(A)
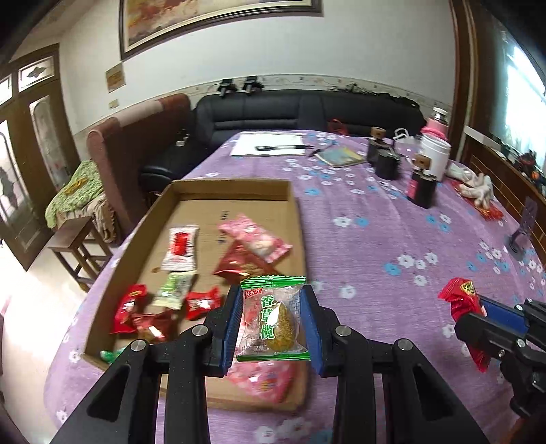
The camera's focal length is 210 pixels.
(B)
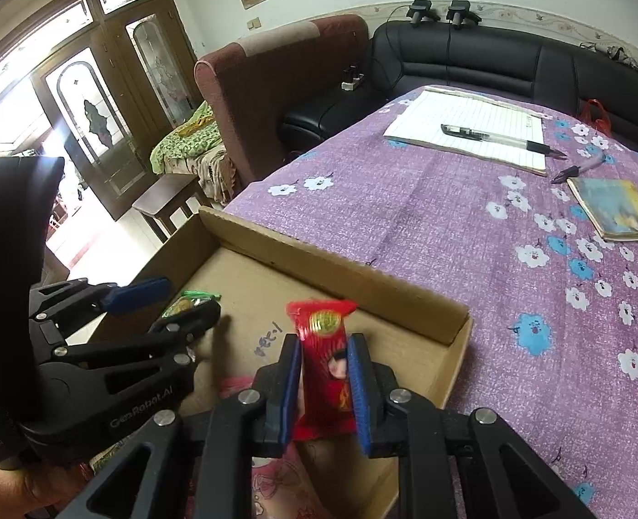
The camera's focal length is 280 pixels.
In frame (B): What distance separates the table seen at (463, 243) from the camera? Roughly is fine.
Looks like 7 in.
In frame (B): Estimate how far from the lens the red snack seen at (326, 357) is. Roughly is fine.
5 in.
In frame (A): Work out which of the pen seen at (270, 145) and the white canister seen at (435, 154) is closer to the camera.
Should be the white canister.
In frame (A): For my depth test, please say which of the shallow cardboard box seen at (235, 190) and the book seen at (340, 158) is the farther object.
The book, by depth.
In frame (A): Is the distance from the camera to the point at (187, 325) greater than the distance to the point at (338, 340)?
yes
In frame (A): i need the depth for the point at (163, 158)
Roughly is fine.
Close to 46 in.
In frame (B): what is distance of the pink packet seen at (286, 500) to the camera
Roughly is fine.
That's 3 in.
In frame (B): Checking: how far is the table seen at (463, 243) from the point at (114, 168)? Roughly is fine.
Just about 121 in.
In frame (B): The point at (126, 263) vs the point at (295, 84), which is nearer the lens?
The point at (295, 84) is closest.
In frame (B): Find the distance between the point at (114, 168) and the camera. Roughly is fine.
It's 85 in away.
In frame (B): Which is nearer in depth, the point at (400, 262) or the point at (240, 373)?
Should be the point at (240, 373).
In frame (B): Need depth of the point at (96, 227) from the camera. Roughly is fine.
The depth is 96 in.
